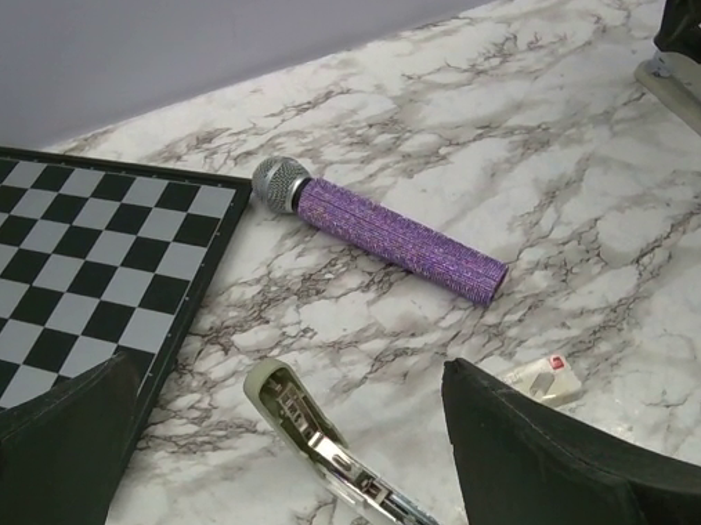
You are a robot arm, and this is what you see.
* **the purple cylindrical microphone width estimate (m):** 0.038
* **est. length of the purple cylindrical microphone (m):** 0.233
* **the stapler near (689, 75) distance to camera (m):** 0.509
